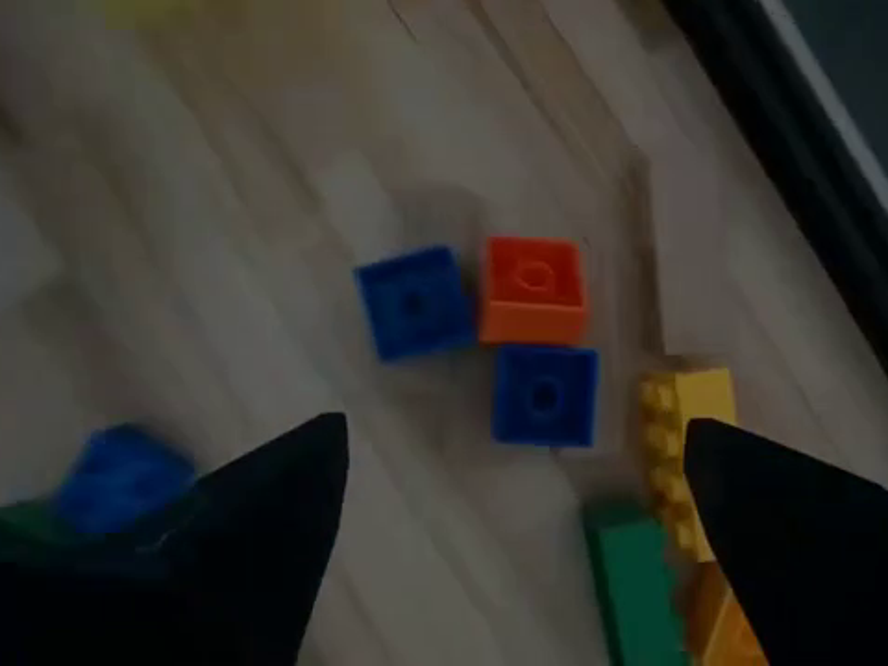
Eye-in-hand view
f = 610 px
From the hand's current position, the small blue brick at [417, 302] is to the left.
Projected onto the approach axis, the distance from the fingertips to the small blue brick at [417, 302] comes to 0.090 metres.
